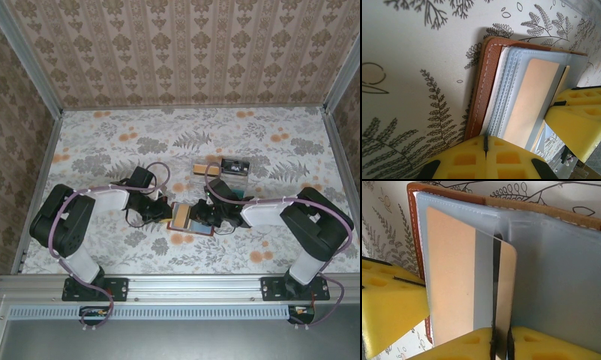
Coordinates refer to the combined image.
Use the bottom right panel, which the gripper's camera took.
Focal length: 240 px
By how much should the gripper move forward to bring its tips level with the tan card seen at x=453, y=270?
2.5 centimeters in the pointing direction.
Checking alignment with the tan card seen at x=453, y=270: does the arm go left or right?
For the tan card seen at x=453, y=270, it's left.
